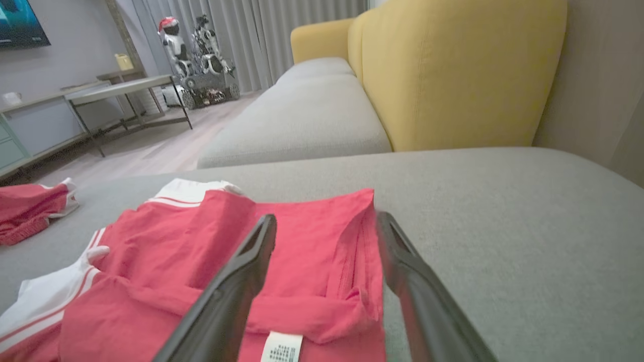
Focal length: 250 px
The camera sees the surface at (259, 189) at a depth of 0.39 m.
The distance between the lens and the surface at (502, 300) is 0.20 m.
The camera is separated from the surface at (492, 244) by 0.25 m.
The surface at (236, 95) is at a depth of 3.25 m.
